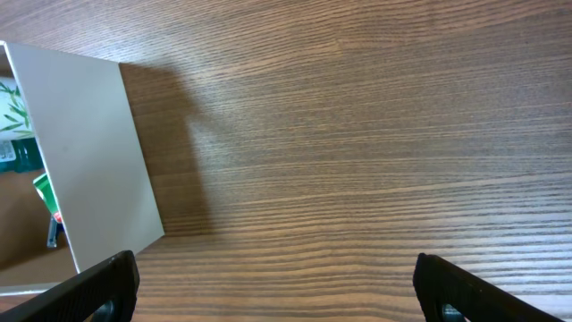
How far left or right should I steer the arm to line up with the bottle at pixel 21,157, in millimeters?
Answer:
Close to 265 mm left.
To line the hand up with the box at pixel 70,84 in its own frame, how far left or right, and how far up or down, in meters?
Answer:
You'd move 0.173 m left and 0.030 m up.
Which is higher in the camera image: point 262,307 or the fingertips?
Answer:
The fingertips are higher in the camera image.
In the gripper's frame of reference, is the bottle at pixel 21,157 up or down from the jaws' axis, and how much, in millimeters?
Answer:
Go 47 mm down.
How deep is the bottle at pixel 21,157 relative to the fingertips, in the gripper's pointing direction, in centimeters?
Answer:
19.0 cm in the pointing direction.
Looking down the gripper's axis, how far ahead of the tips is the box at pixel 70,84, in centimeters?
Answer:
Around 16.3 cm to go.
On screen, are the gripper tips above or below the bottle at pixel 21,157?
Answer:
The gripper tips appear below the bottle at pixel 21,157 in the photo.
